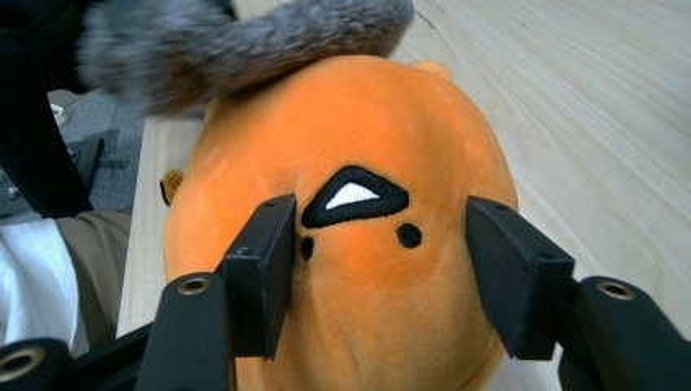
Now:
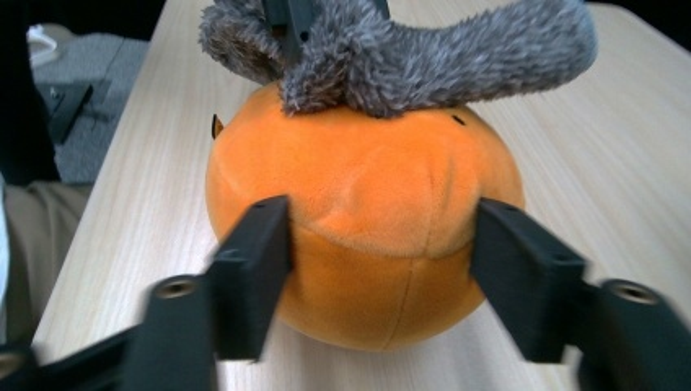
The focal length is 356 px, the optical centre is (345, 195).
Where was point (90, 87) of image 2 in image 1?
[101, 139]
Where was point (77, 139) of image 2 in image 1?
[100, 190]
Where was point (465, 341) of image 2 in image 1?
hidden
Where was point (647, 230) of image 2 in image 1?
[654, 117]
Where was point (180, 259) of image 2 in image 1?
hidden
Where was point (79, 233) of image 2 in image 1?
[133, 223]
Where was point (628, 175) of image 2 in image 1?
[625, 74]
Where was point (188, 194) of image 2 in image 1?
hidden
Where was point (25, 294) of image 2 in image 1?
[95, 302]
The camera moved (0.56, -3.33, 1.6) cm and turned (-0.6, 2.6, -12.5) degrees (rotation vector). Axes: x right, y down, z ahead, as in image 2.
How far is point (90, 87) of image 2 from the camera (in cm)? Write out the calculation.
In image 1: (101, 139)
Lens distortion: small
With the camera's turn undone = (101, 139) rotated by (0.6, -2.6, 12.5) degrees = (95, 78)
Disparity in y = 78 - 87 = -9 px, too small to triangulate
Depth by eye: about 122.1 cm
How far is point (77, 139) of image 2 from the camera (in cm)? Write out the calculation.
In image 1: (100, 190)
Lens distortion: small
With the camera's turn undone = (100, 190) rotated by (0.6, -2.6, 12.5) degrees = (83, 130)
Disparity in y = 130 - 139 = -9 px, too small to triangulate
Depth by eye: about 108.6 cm
